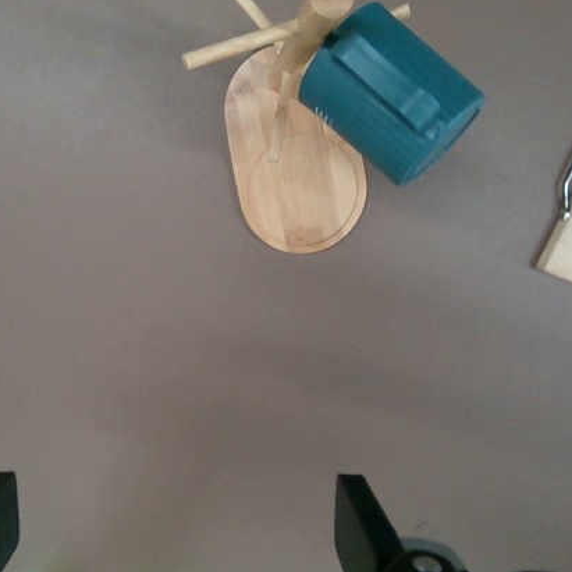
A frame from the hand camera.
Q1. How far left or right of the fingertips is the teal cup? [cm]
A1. Right 12.2 centimetres

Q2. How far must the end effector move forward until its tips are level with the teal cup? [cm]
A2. Approx. 18.0 centimetres

